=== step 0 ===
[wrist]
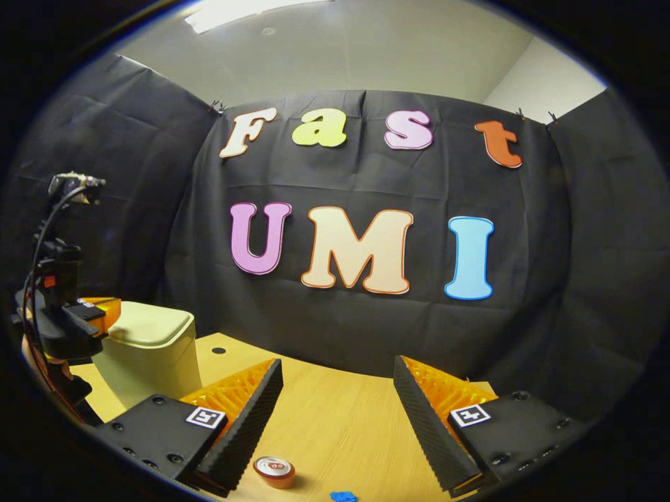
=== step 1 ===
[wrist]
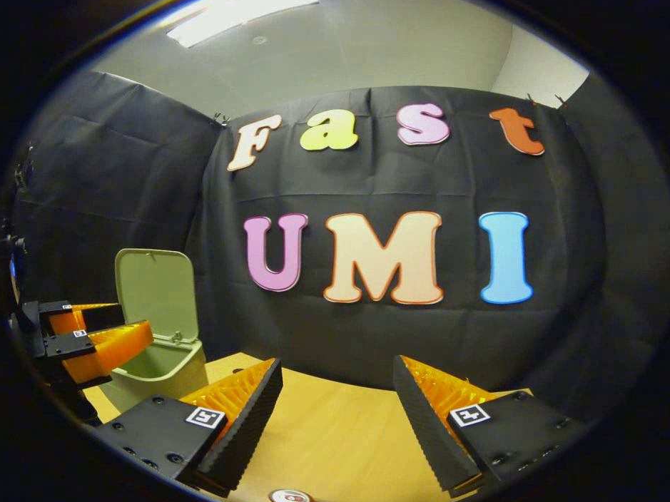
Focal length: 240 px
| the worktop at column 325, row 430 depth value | 41.5 cm |
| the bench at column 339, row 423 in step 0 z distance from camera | 44.2 cm |
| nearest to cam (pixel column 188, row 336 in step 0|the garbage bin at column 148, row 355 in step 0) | the garbage bin at column 148, row 355 in step 0 |
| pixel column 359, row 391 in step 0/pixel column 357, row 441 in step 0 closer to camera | pixel column 357, row 441 in step 0 |
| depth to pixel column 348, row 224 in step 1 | 71.2 cm |
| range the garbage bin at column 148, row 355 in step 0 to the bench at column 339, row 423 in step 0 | 48.7 cm |
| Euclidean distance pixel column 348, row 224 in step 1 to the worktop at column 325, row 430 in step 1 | 66.2 cm |
